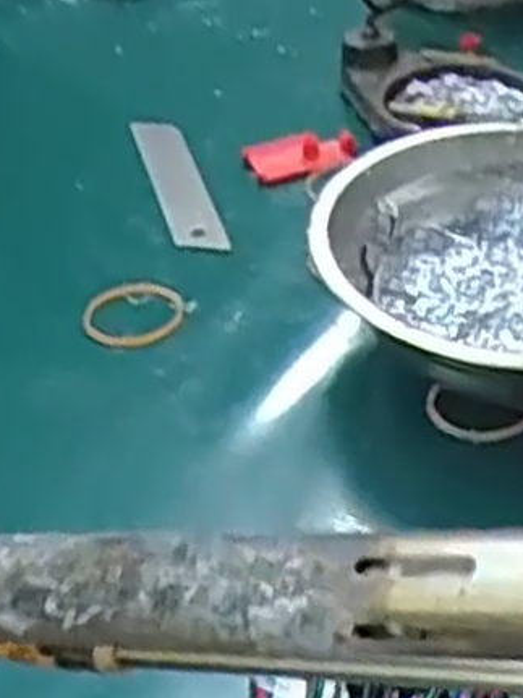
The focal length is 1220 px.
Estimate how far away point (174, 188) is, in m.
0.464
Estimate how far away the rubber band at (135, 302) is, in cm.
40.2
